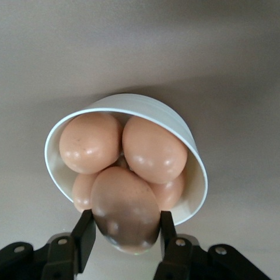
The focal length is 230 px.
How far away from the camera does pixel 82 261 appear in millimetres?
125

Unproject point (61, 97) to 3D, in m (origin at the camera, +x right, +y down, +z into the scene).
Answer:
(-0.067, -0.036, 0.193)

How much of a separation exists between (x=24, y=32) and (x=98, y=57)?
5.7cm

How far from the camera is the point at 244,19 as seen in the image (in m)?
0.131

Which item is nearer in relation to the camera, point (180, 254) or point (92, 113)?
point (180, 254)

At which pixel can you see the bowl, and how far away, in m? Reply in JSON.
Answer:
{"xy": [188, 140], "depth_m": 0.146}

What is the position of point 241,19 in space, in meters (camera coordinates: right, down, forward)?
(0.060, -0.071, 0.132)

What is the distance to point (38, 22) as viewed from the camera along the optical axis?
15.8 cm

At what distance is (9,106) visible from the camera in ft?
0.693

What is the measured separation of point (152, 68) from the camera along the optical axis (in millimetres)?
161

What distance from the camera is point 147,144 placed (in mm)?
142

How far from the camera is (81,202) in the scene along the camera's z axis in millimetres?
177

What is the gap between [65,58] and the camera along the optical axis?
0.171 meters

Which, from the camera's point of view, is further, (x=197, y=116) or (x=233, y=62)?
(x=197, y=116)

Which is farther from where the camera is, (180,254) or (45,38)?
(45,38)

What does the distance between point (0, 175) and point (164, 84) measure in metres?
0.245

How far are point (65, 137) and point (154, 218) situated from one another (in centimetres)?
8.0

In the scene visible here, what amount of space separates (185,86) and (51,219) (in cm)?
27.6

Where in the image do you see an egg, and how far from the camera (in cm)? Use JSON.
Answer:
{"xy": [125, 217], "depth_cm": 13.4}
